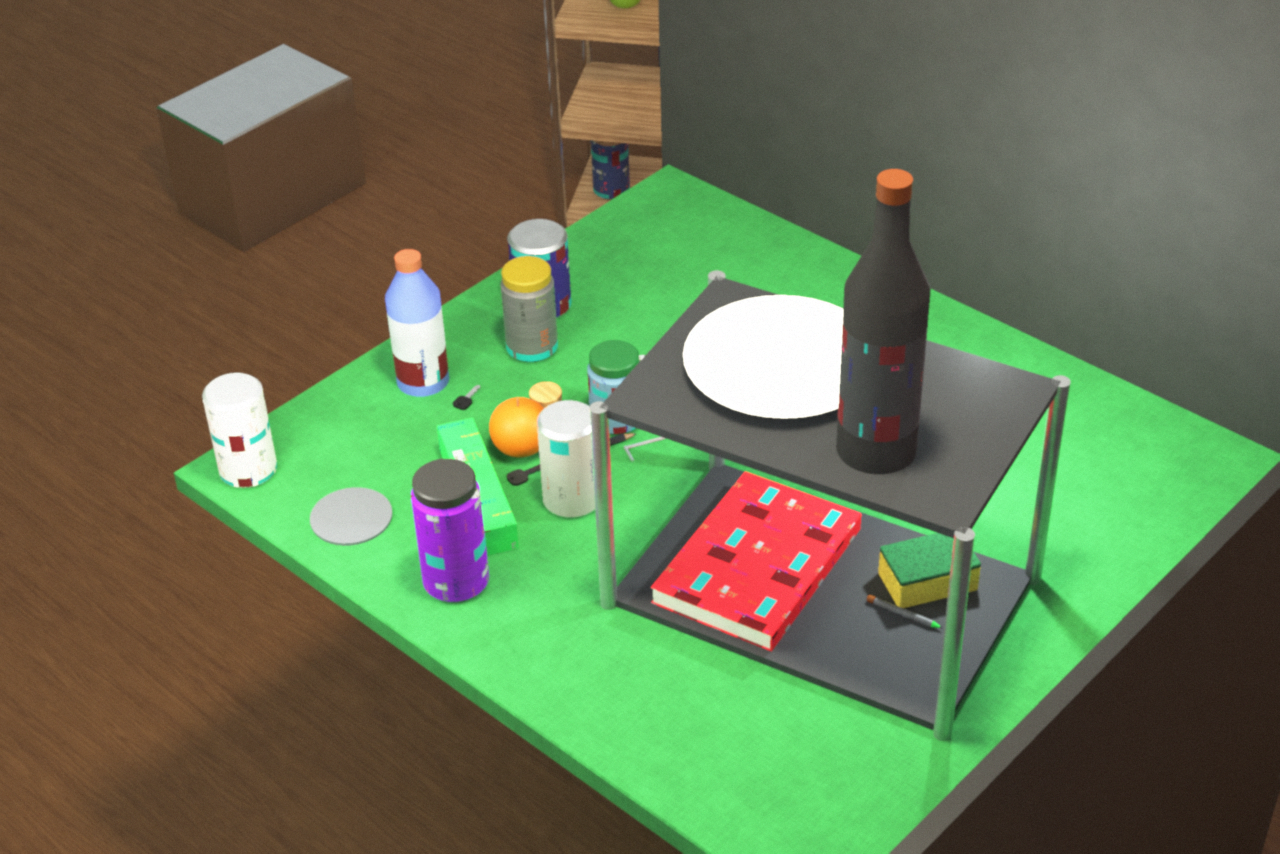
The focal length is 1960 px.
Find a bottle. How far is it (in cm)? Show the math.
Location: (883, 340)
Edges: (843, 319), (927, 324)
Size in the image = √((927 − 843)² + (324 − 319)²) = 84 px
Real size ≈ 7.4 cm
Distance = focal length × real size ÷ size in the image = 1960 × 7.4 ÷ 84 = 172.7 cm
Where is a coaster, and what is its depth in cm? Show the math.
Location: (351, 516)
Edges: (310, 516), (391, 516)
Size in the image = 391 − 310 = 81 px
Real size ≈ 9.1 cm
Distance = focal length × real size ÷ size in the image = 1960 × 9.1 ÷ 81 = 220.2 cm
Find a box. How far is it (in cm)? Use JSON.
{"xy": [493, 496], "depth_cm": 216.0}
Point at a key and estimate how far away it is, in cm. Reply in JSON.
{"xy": [521, 475], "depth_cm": 223.8}
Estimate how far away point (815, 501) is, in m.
2.148
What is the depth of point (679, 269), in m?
2.542
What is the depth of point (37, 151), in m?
4.408
